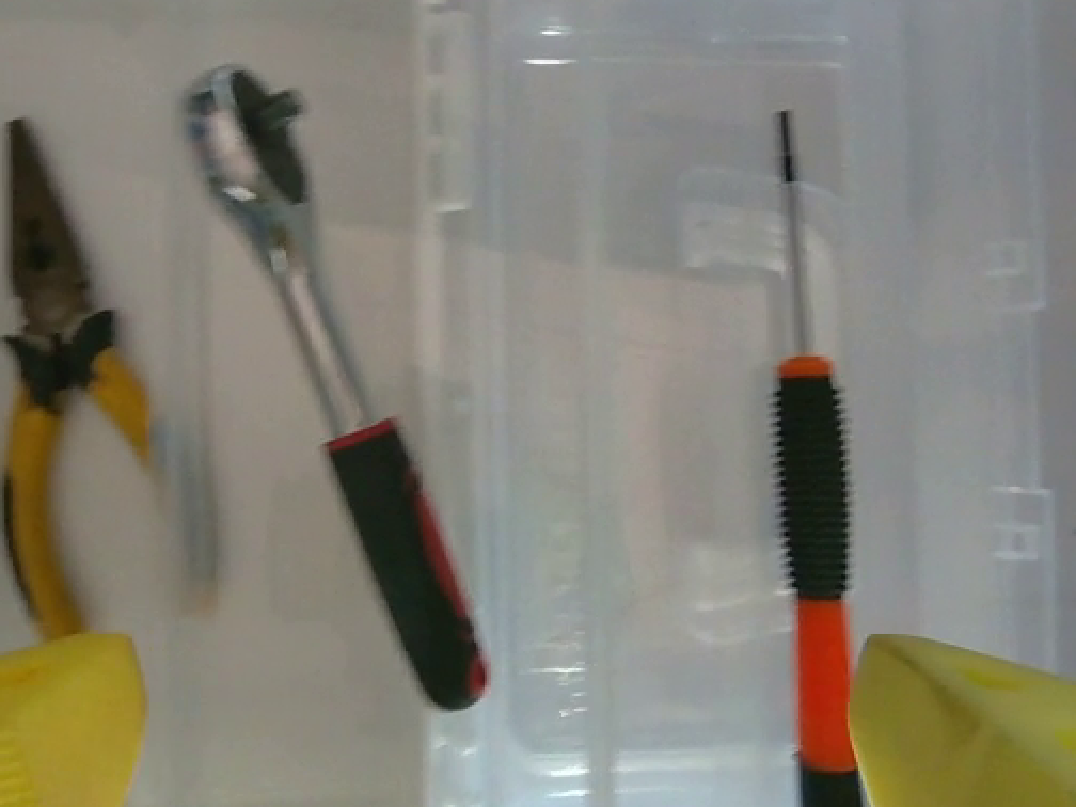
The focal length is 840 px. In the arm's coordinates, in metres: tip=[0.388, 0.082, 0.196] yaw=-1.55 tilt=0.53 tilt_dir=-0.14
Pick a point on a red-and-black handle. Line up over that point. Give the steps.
Red-and-black handle: pixel (378, 479)
Going straight down, the gripper lands at: (457, 554)
Offset right in the picture ~ -0.018 m
Offset up in the picture ~ 0.016 m
Picture right, in the arm's axes = (cos(yaw), sin(yaw)) = (cos(-1.55), sin(-1.55)) = (0.021, -1.000)
Picture up, in the arm's axes = (-sin(yaw), cos(yaw)) = (1.000, 0.021)
Move = offset right * picture right + offset up * picture up = -0.018 * (0.021, -1.000) + 0.016 * (1.000, 0.021) = (0.016, 0.018) m
Target = tip + move = (0.388, 0.082) + (0.016, 0.018) = (0.404, 0.100) m
Distance to move = sqrt(0.016**2 + 0.018**2) = 0.024 m
Lined up before moving (within 0.02 m)? 0.024 >= 0.02, so no
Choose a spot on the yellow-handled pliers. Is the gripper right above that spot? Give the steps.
Yellow-handled pliers: pixel (67, 340)
Going straight down, the gripper lands at: (457, 554)
Offset right in the picture ~ -0.115 m
Offset up in the picture ~ 0.053 m
Picture right, in the arm's axes = (cos(yaw), sin(yaw)) = (cos(-1.55), sin(-1.55)) = (0.021, -1.000)
Picture up, in the arm's axes = (-sin(yaw), cos(yaw)) = (1.000, 0.021)
Move = offset right * picture right + offset up * picture up = -0.115 * (0.021, -1.000) + 0.053 * (1.000, 0.021) = (0.051, 0.116) m
Target = tip + move = (0.388, 0.082) + (0.051, 0.116) = (0.439, 0.198) m
Distance to move = sqrt(0.051**2 + 0.116**2) = 0.127 m
Lined up (within 0.02 m)? 0.127 >= 0.02, so no
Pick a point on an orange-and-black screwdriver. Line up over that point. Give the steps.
Orange-and-black screwdriver: pixel (812, 440)
Going straight down, the gripper lands at: (457, 554)
Offset right in the picture ~ 0.066 m
Offset up in the picture ~ 0.026 m
Picture right, in the arm's axes = (cos(yaw), sin(yaw)) = (cos(-1.55), sin(-1.55)) = (0.021, -1.000)
Picture up, in the arm's axes = (-sin(yaw), cos(yaw)) = (1.000, 0.021)
Move = offset right * picture right + offset up * picture up = 0.066 * (0.021, -1.000) + 0.026 * (1.000, 0.021) = (0.027, -0.065) m
Target = tip + move = (0.388, 0.082) + (0.027, -0.065) = (0.415, 0.017) m
Distance to move = sqrt(0.027**2 + (-0.065)**2) = 0.070 m
Lined up before moving (within 0.02 m)? 0.070 >= 0.02, so no
